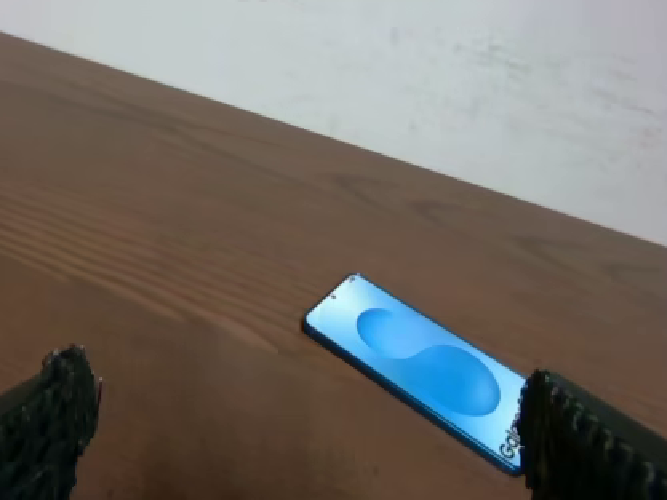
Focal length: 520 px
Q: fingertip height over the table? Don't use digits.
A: One hundred sixty-six millimetres.
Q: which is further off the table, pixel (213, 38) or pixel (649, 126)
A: Pixel (649, 126).
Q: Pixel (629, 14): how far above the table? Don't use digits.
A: Two hundred eighteen millimetres.
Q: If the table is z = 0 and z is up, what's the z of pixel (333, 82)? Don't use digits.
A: Sixty-four millimetres.
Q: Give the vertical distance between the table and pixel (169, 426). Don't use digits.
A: Zero millimetres.
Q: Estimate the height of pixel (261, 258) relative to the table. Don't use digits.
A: Zero millimetres.
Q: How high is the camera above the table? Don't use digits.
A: Two hundred forty-three millimetres.
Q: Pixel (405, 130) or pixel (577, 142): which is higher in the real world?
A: Pixel (577, 142).
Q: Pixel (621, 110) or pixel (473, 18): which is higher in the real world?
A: Pixel (473, 18).
